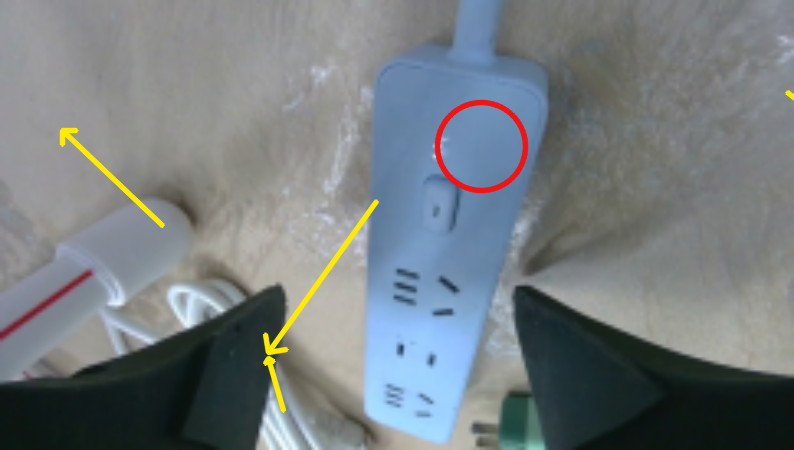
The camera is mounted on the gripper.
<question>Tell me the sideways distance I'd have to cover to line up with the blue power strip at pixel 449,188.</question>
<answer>My estimate is 1.5 centimetres right.</answer>
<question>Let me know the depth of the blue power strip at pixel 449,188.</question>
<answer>11.4 centimetres.</answer>
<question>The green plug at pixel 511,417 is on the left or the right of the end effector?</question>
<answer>I'm going with right.</answer>
